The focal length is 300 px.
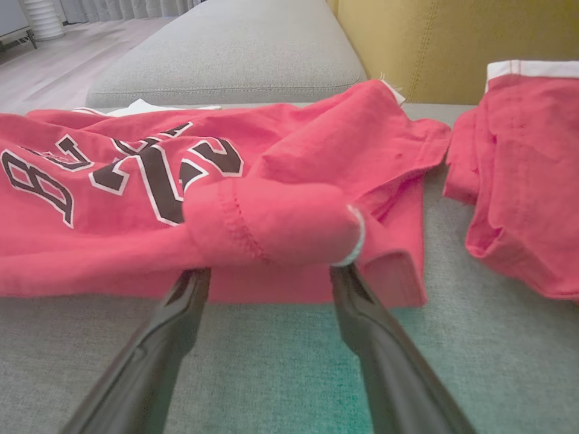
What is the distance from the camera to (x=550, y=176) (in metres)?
0.157

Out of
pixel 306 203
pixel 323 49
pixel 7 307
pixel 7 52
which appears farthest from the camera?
pixel 7 52

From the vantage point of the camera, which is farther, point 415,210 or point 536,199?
point 415,210

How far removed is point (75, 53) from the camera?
215.5cm

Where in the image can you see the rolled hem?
(271, 223)

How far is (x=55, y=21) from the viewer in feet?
8.603

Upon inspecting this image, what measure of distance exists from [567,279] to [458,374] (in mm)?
67

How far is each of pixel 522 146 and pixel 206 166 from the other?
6.73 inches

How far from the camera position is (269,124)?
250mm

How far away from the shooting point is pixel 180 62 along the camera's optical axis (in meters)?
0.567

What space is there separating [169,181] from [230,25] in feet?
2.347

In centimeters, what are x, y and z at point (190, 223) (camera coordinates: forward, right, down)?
(9.2, -3.1, 0.2)

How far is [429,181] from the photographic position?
226 mm

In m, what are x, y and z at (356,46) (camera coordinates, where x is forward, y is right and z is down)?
(0.766, 0.162, -0.415)

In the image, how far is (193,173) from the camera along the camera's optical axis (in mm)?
170

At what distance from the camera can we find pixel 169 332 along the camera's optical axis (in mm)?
72

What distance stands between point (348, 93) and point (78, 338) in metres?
0.260

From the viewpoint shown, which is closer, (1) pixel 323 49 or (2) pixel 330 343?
(2) pixel 330 343
